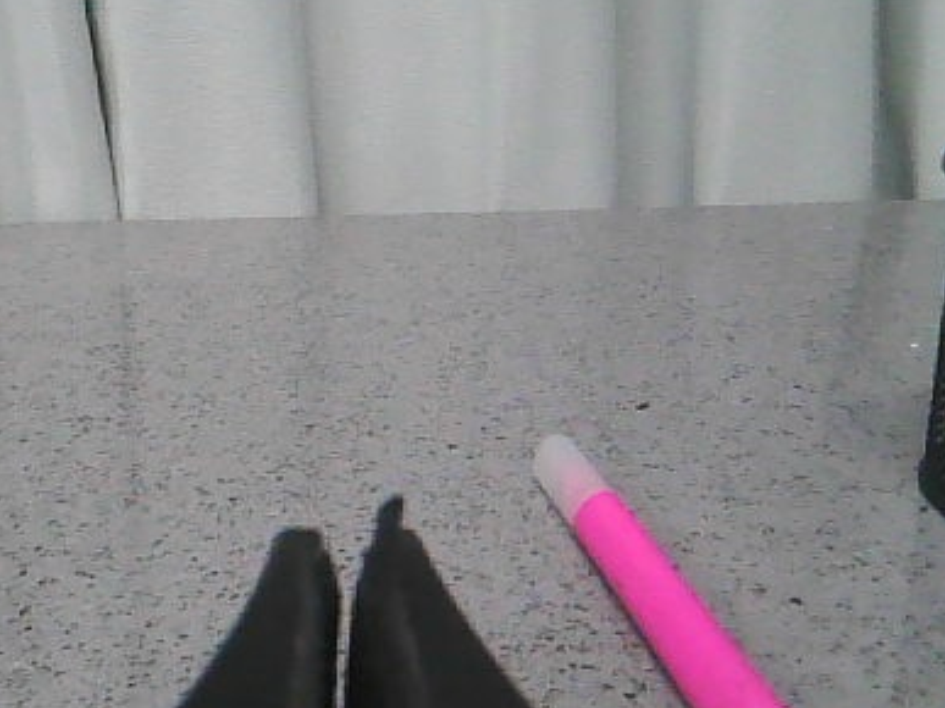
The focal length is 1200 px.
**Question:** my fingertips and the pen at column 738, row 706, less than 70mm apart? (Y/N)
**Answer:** N

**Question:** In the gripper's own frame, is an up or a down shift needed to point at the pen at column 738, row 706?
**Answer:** down

